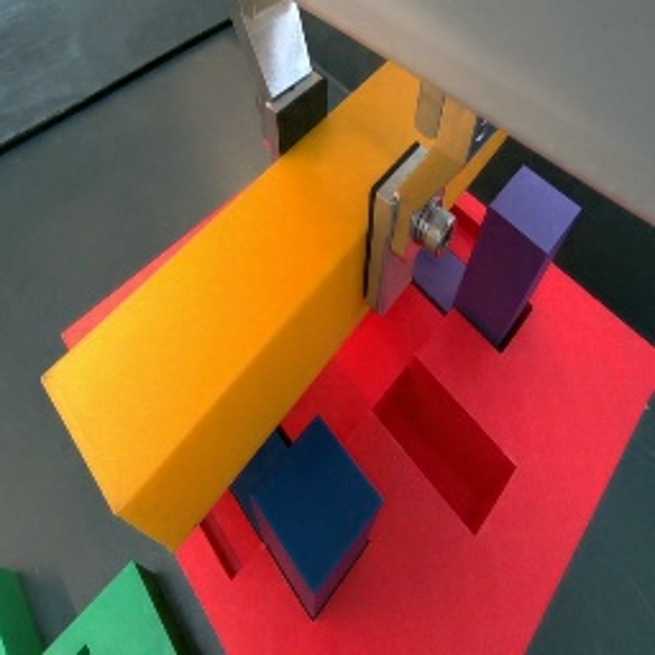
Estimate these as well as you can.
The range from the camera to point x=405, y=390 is 9.2 inches.
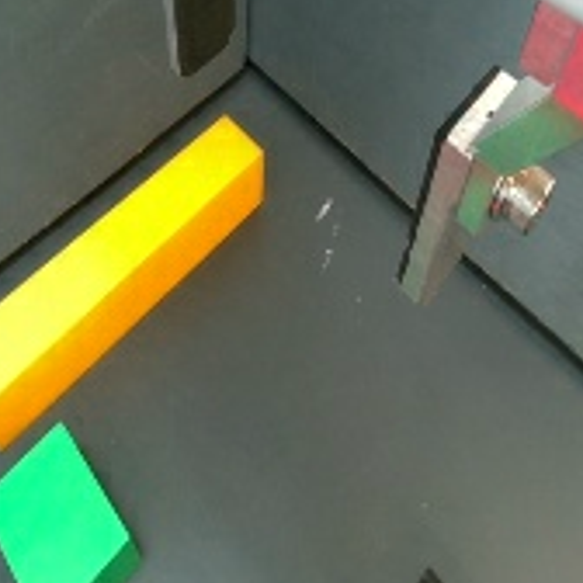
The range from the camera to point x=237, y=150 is 13.6 inches.
